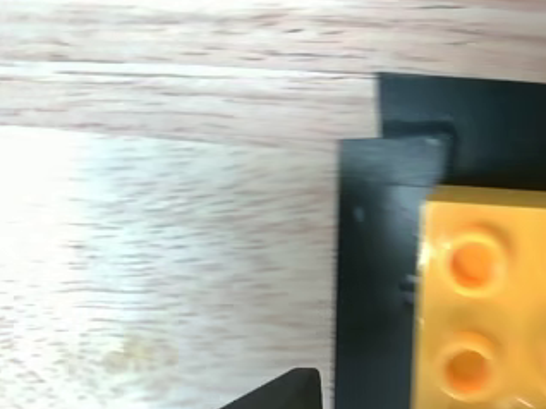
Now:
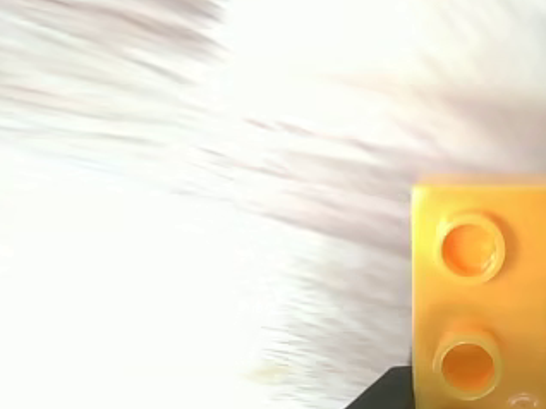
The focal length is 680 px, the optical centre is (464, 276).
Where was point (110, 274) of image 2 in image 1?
out of view
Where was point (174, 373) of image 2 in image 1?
[10, 375]
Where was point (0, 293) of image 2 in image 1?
out of view
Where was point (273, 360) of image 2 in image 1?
[140, 334]
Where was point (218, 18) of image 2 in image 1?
out of view
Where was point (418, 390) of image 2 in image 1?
on the gripper
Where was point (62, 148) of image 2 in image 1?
out of view
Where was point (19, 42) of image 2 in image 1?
out of view
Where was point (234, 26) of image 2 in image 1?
out of view
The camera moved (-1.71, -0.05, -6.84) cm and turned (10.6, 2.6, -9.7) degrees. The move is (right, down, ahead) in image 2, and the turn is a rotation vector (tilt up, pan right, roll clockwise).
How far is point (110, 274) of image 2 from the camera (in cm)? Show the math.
Match in image 1: out of view, so can't triangulate
Depth ≈ 19.1 cm
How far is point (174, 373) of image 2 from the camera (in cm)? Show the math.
Match in image 1: (10, 375)
Lens distortion: too large to triangulate
Depth ≈ 19.3 cm
